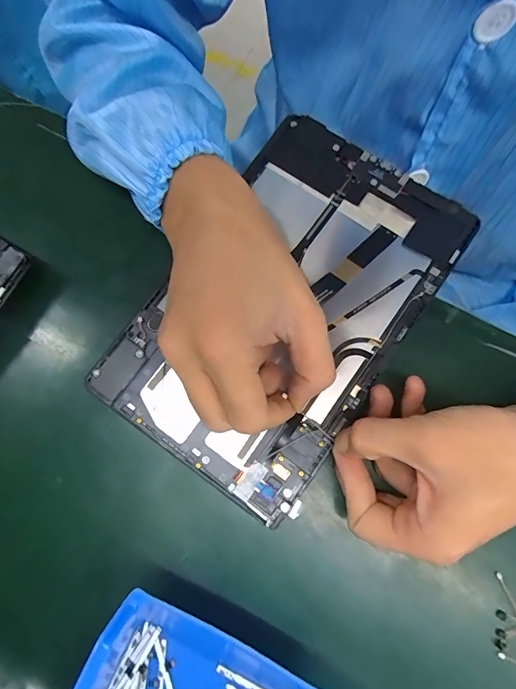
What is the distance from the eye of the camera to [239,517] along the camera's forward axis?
0.885 ft

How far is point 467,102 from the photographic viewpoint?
240 millimetres

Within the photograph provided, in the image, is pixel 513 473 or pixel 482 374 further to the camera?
pixel 482 374

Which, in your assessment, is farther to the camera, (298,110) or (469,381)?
(298,110)

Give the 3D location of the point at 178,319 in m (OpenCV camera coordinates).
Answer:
(-0.038, -0.012, 0.195)

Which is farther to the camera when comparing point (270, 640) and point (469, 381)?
point (469, 381)

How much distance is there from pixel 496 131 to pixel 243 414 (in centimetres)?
23.1

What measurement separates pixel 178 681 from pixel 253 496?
12.0cm

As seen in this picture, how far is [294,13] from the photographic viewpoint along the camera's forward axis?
0.264 meters

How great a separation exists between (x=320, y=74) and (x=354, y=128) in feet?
0.141

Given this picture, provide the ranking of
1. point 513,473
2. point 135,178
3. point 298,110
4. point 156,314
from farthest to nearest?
1. point 298,110
2. point 156,314
3. point 135,178
4. point 513,473

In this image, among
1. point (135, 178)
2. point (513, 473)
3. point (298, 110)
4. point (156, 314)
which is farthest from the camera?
point (298, 110)

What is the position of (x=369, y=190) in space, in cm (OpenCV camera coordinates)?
(7.6, -10.6, 28.1)

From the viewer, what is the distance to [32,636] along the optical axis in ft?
0.841

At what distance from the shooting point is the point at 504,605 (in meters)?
0.249

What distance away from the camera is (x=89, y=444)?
288 millimetres

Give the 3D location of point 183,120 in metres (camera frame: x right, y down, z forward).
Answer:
(-0.041, -0.124, 0.227)

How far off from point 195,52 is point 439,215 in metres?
0.217

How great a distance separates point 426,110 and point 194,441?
0.249m

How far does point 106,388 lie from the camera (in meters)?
0.257

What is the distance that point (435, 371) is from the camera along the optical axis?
0.953 feet

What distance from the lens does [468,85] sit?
23.0 cm

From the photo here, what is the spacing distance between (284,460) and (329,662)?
0.411 ft
